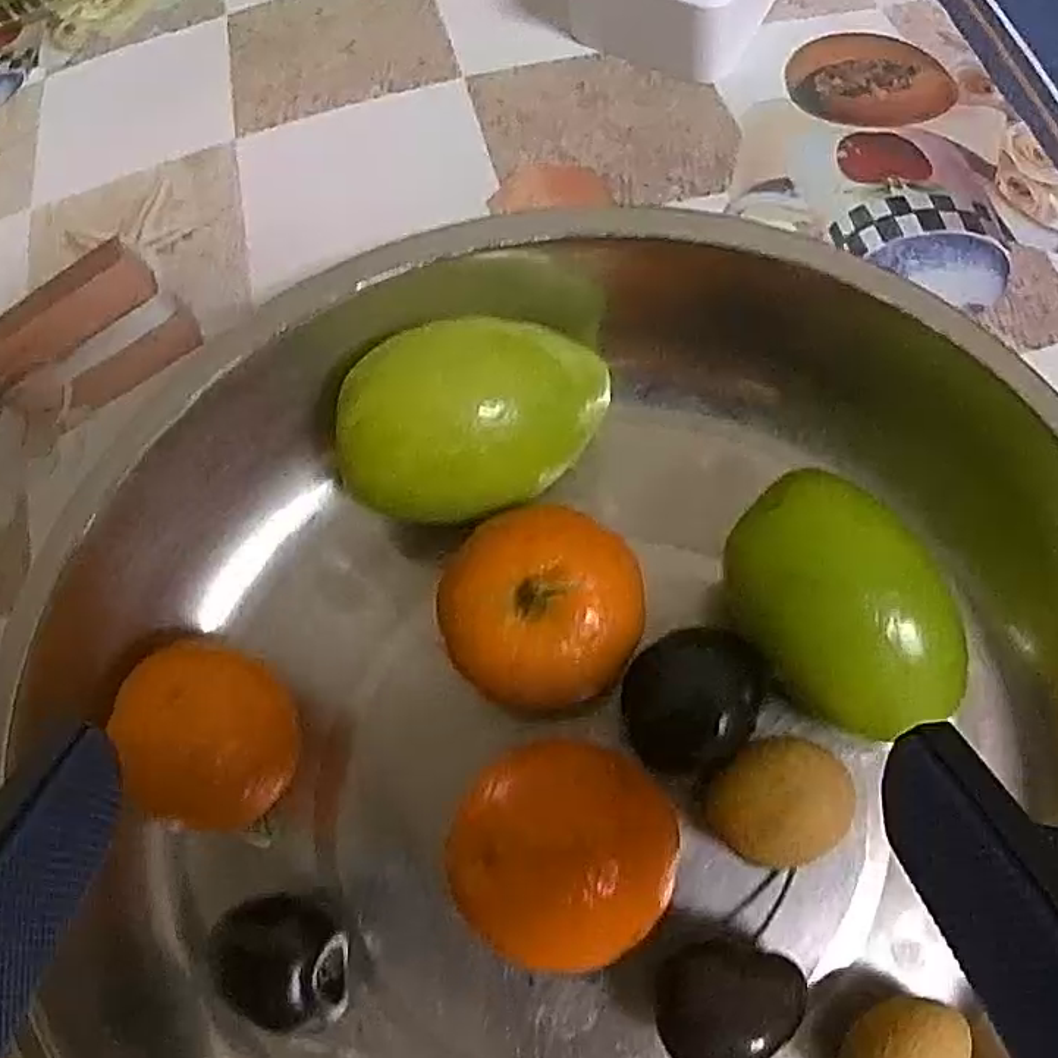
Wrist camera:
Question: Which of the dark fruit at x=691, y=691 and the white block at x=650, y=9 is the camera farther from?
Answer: The white block

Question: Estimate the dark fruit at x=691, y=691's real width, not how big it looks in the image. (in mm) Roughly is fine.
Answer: Roughly 25 mm

